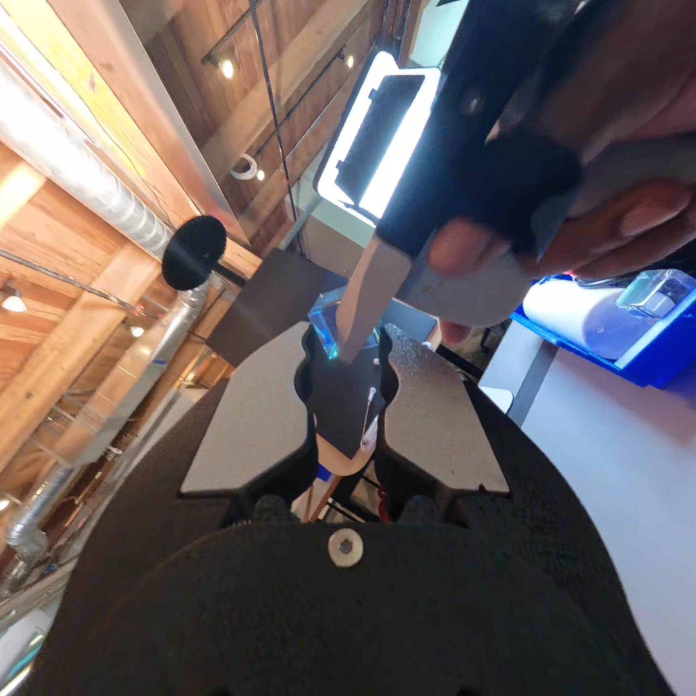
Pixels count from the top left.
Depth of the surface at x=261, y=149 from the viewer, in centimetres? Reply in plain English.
Seen from the camera, the surface at x=261, y=149 lies at a depth of 379.6 cm.
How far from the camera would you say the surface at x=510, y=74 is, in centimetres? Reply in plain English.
From the viewpoint of this photo, the surface at x=510, y=74 is 6.3 cm away.
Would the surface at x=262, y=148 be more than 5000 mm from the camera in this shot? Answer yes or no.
No.
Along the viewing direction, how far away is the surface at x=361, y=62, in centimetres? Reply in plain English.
Along the camera's viewing axis, the surface at x=361, y=62 is 457.5 cm out.
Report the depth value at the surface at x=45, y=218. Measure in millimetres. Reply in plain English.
The estimated depth of the surface at x=45, y=218 from the camera is 2181 mm.
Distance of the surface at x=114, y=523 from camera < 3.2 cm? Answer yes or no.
No.
